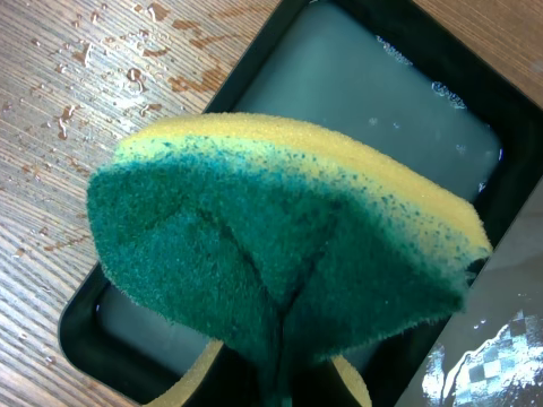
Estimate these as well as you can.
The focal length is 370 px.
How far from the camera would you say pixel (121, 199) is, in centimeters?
About 7 cm.
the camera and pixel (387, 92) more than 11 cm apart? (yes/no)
Yes.
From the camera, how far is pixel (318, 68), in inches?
About 10 in.
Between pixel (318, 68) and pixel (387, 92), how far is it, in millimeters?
About 50 mm.
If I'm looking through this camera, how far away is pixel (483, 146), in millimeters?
About 256 mm.
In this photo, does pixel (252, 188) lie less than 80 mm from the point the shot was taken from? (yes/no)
Yes.
